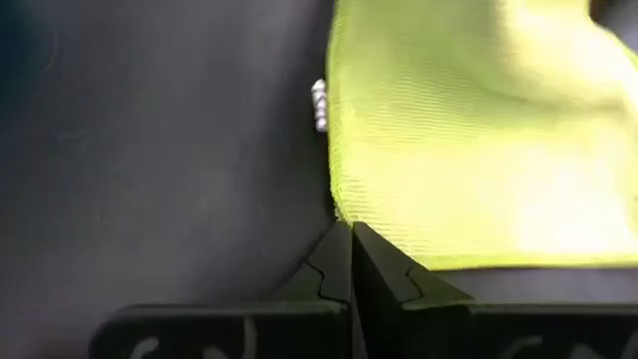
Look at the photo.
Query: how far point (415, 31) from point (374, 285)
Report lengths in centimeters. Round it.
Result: 13 cm
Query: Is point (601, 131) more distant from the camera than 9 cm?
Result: yes
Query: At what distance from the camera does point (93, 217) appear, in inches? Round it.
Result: 4 in
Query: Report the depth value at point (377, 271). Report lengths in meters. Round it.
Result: 0.07 m
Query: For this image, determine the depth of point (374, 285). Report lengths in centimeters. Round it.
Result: 7 cm
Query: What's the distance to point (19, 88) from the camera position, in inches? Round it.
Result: 4 in
